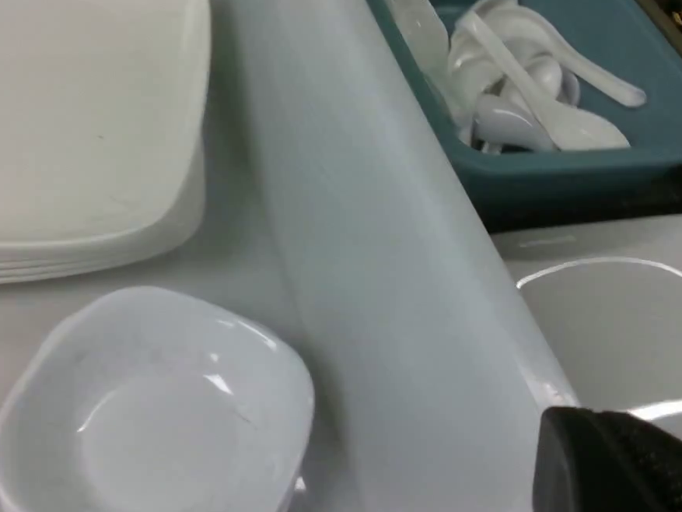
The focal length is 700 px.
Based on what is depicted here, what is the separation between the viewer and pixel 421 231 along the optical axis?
28.3cm

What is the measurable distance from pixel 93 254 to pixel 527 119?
313 mm

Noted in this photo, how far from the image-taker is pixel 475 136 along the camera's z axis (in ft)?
1.607

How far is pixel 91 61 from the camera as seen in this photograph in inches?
16.52

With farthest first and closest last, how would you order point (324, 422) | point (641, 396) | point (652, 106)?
point (652, 106), point (641, 396), point (324, 422)

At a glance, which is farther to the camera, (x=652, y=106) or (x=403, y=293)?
(x=652, y=106)

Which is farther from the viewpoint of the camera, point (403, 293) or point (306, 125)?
point (306, 125)

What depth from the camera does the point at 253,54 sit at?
0.447m

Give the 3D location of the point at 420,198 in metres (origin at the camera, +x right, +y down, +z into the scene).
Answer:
(0.032, -0.023, 0.285)

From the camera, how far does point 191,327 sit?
333 mm

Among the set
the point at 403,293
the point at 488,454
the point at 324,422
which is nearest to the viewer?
the point at 488,454

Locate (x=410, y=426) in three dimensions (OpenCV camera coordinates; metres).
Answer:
(0.029, 0.072, 0.296)

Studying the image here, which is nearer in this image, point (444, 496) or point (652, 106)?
point (444, 496)

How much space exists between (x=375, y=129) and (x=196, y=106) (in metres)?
0.123

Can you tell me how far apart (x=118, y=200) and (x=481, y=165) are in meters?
0.194

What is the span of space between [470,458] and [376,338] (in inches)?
3.00

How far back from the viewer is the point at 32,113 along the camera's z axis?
0.388m

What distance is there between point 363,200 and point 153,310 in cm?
11.2

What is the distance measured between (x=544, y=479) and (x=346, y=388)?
24.1 centimetres

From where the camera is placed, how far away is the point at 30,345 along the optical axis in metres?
0.351

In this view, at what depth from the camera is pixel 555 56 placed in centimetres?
56.1

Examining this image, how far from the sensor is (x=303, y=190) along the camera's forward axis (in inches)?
15.06

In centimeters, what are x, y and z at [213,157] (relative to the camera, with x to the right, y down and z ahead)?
(-8.4, -6.5, 46.2)
